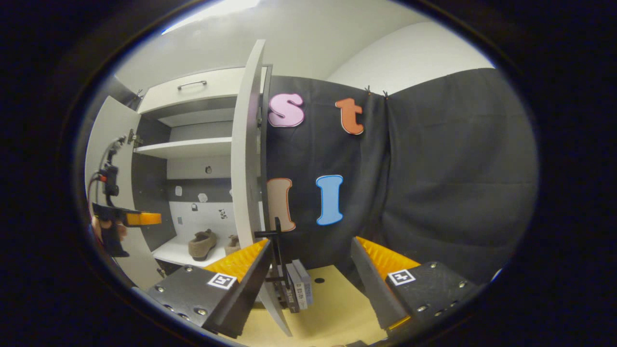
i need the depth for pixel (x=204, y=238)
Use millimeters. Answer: 479 millimeters
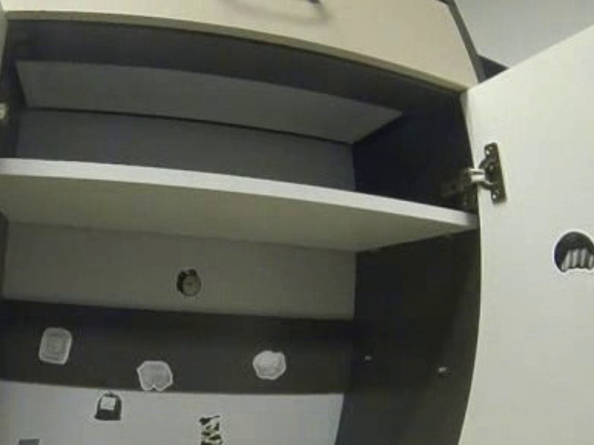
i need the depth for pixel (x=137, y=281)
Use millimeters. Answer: 593 millimeters
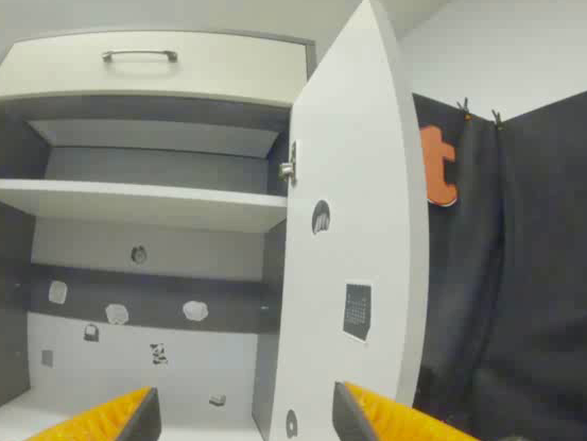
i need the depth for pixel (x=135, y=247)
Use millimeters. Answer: 621 millimeters
